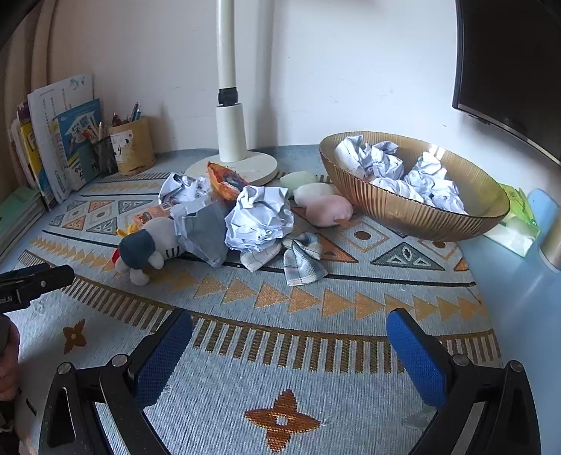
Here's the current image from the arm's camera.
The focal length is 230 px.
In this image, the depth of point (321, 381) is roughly 12.5 centimetres.
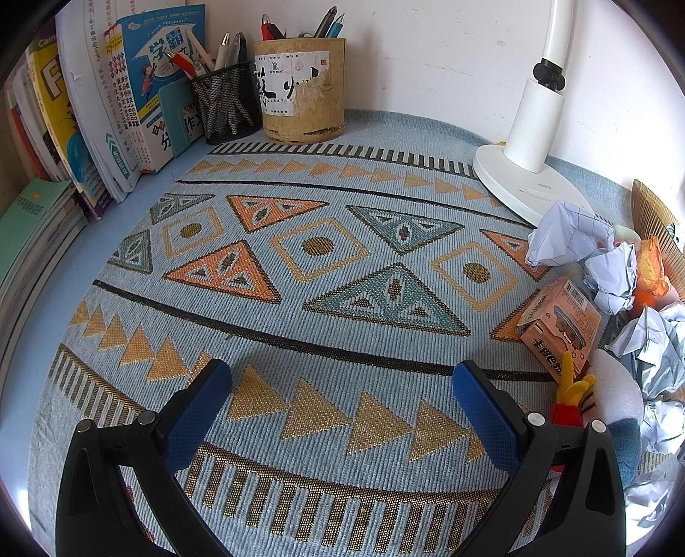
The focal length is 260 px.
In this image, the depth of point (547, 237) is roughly 12.6 centimetres.
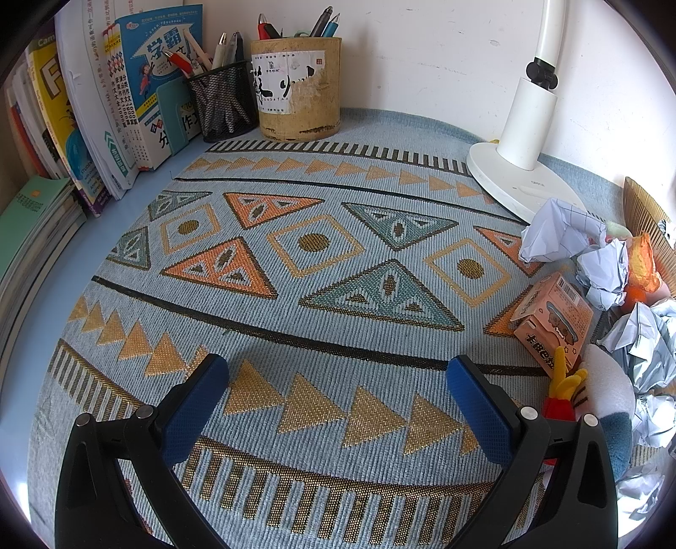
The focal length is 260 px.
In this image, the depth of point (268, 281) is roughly 12.9 centimetres.
